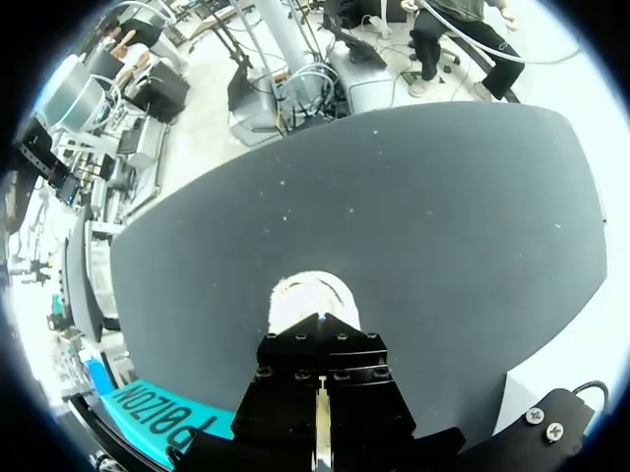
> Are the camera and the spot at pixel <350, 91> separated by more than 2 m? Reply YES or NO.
NO
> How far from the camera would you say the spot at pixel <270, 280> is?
0.228 m
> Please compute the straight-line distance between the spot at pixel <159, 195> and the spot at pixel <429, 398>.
1.891 m
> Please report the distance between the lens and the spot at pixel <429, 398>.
0.177 m
